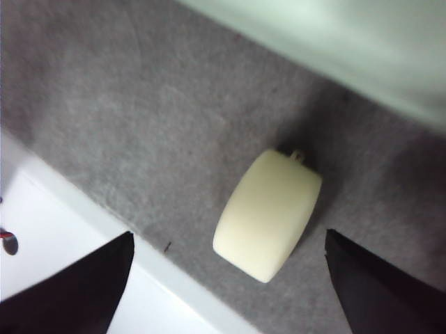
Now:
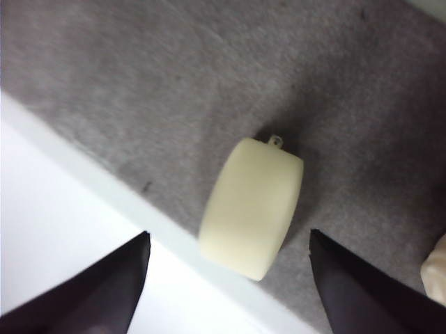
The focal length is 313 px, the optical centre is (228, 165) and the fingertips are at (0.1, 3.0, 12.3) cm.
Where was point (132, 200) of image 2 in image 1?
[154, 258]
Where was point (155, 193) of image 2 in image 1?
[175, 253]
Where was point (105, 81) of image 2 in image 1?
[130, 156]
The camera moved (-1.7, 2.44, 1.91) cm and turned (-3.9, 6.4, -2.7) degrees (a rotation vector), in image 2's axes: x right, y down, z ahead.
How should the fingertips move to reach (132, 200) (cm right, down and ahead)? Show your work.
Match in image 1: (154, 258)
Lens distortion: small
Corrected for the turn = (154, 258) rotated by (3.9, -6.4, 2.7) degrees = (114, 234)
Shift in y = 234 - 200 = 34 px
Pixels from centre = 234 - 165 = 69 px
Depth = (focal length * move down - pixels from centre * move ahead) / shift = (313 * 2.44 - 69 * 1.91) / 34 = (763.72 - 131.79) / 34 = 631.93 / 34 = 18.6 cm
Right of the camera = (x - centre x) * depth / focal length = (132 - 228) * 18.6 / 313 = -5.7 cm
Down from the camera = (y - centre y) * depth / focal length = (200 - 165) * 18.6 / 313 = 2.1 cm
From the fingertips = (right, down, depth) - fingertips = (-5.7, 2.1, 18.6) - (0.1, 3.0, 12.3) = (-5.8, -0.9, 6.3) cm
Between the fingers? no
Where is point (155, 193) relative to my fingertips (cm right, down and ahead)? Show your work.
Match in image 1: (175, 253)
Lens distortion: small
Corrected for the turn = (175, 253) rotated by (3.9, -6.4, 2.7) degrees = (136, 229)
Shift in y = 229 - 193 = 36 px
Pixels from centre = 229 - 165 = 64 px
Depth = (focal length * move down - pixels from centre * move ahead) / shift = (313 * 2.44 - 64 * 1.91) / 36 = (763.72 - 122.24) / 36 = 641.48 / 36 = 17.8 cm
Right of the camera = (x - centre x) * depth / focal length = (155 - 228) * 17.8 / 313 = -4.2 cm
Down from the camera = (y - centre y) * depth / focal length = (193 - 165) * 17.8 / 313 = 1.6 cm
From the fingertips = (right, down, depth) - fingertips = (-4.2, 1.6, 17.8) - (0.1, 3.0, 12.3) = (-4.3, -1.4, 5.5) cm
Between the fingers? no
